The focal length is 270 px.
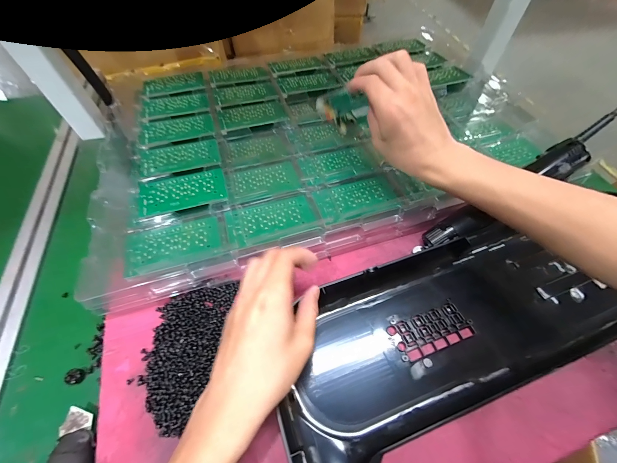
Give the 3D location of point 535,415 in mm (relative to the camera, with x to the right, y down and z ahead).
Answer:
(210, 170, 253)

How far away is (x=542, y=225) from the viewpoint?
23.7 cm

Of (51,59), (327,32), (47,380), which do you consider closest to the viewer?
(47,380)

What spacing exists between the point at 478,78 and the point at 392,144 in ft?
1.186

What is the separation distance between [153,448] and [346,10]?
2.390 m

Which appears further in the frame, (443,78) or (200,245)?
(443,78)

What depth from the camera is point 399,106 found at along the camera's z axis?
26.5 centimetres

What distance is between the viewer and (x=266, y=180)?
0.381 meters

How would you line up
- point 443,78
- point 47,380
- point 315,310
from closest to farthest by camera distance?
point 315,310 < point 47,380 < point 443,78

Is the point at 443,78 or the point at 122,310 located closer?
the point at 122,310

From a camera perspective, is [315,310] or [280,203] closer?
[315,310]

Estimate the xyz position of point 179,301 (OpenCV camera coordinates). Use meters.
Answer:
(-0.143, 0.078, 0.304)

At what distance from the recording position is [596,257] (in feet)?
0.725

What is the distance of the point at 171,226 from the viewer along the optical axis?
0.334 meters

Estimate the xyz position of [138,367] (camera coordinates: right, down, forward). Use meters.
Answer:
(-0.170, 0.136, 0.273)

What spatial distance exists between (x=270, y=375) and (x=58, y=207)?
41.5 cm

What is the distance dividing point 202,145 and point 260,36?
3.811 feet

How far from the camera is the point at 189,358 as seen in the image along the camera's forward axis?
0.264 m

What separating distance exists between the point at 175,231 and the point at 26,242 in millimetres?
211

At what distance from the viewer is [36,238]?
36.4 centimetres

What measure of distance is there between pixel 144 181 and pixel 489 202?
400 millimetres

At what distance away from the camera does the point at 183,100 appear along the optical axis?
1.534 feet

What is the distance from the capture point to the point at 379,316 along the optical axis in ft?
0.977
